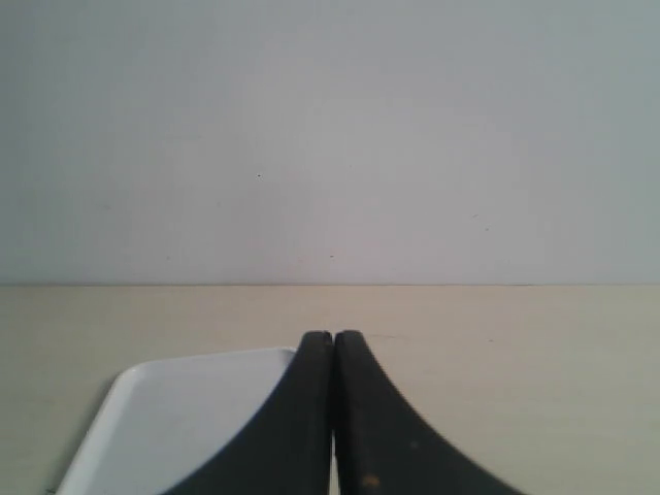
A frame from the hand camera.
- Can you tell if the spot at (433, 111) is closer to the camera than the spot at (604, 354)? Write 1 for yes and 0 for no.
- 0
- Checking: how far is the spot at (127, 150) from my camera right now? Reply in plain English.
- It's 696 millimeters away.
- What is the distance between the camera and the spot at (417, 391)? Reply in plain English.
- It's roughly 499 millimeters from the lens.
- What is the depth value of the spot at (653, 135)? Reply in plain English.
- About 618 millimeters.
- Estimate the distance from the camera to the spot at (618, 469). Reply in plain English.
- About 397 millimeters.
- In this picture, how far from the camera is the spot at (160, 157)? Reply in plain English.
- It's about 695 millimeters away.
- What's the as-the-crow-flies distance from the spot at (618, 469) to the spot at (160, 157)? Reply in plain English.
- It's about 612 millimeters.
